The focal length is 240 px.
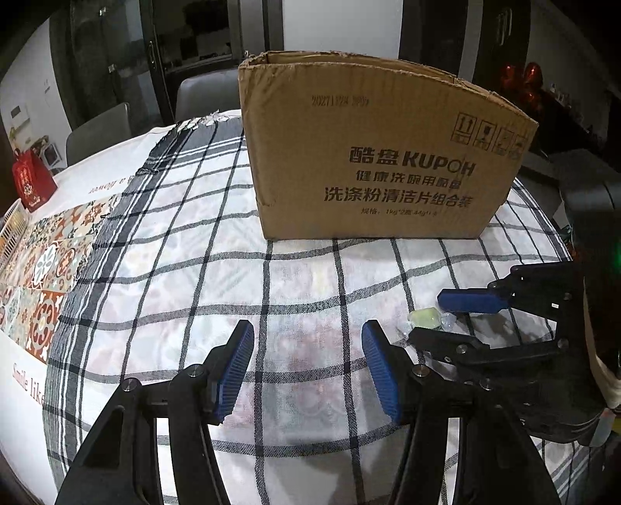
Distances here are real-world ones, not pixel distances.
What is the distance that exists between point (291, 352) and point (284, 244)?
3.87 inches

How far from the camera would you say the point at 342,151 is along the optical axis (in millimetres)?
142

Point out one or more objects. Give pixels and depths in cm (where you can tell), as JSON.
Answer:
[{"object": "red gift box", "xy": [33, 185]}, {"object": "white basket", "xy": [12, 229]}, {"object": "patterned runner", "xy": [51, 264]}, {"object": "brown cardboard box", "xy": [373, 155], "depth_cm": 14.4}]

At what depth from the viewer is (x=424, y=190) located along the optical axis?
0.168m

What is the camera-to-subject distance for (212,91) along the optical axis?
46.4 cm

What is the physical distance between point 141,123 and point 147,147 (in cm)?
127.0

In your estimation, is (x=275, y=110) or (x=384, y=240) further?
(x=384, y=240)

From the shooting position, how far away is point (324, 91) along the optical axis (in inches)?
4.25

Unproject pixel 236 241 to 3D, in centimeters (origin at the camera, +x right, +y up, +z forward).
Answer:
(-6.8, 2.2, 22.0)

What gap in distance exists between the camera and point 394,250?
0.697ft

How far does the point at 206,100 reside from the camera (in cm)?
47.2

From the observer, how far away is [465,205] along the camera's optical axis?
17.8cm

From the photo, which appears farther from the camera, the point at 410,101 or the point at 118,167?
the point at 118,167

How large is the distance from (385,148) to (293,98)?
0.221 ft

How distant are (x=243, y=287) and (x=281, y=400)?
95mm

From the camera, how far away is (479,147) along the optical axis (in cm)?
12.8

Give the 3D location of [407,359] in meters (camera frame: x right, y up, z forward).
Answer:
(0.041, -0.039, 0.087)

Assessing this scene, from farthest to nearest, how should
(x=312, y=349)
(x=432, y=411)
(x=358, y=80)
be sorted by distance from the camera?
(x=312, y=349) > (x=358, y=80) > (x=432, y=411)
